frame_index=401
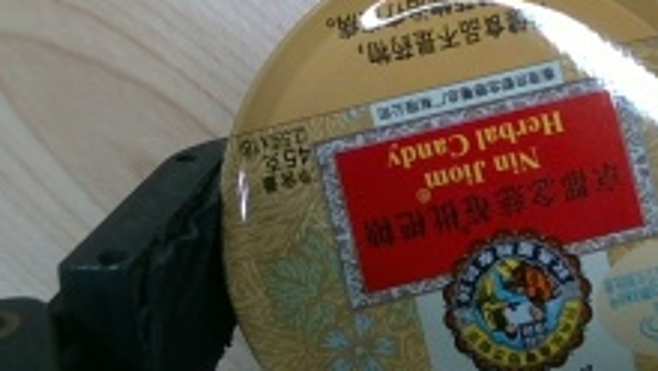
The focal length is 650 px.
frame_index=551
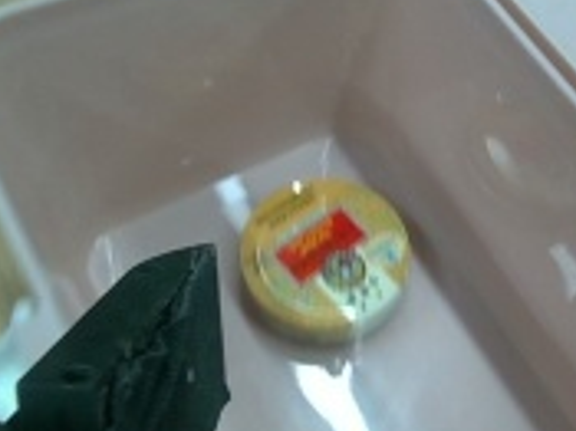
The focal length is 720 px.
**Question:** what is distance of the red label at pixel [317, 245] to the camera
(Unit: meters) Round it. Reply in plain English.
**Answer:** 0.30 m or so.

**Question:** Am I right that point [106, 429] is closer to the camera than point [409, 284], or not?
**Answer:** yes

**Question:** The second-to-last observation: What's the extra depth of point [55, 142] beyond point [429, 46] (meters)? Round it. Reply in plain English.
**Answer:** 0.06 m more distance.

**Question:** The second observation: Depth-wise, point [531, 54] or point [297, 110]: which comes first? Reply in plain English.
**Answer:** Point [531, 54] is nearer.

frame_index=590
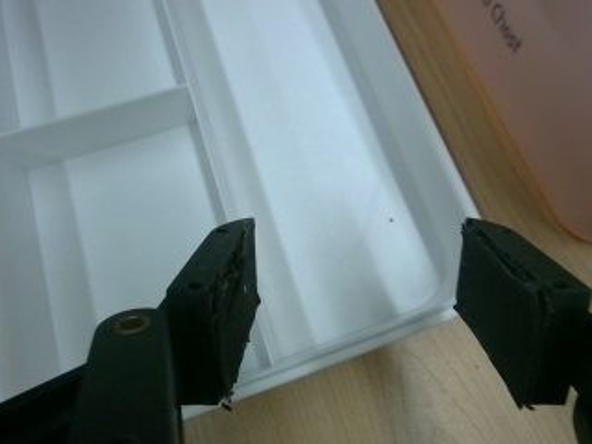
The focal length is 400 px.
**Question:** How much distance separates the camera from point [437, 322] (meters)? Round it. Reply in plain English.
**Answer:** Point [437, 322] sits about 0.15 m away.

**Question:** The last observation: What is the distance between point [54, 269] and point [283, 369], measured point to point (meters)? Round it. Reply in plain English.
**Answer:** It's about 0.10 m.

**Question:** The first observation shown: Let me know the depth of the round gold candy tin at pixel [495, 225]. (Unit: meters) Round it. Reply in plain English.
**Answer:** 0.07 m, roughly.

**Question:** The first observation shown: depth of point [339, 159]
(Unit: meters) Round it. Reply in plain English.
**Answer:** It's roughly 0.08 m from the lens.

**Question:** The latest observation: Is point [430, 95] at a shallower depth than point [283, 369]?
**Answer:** no

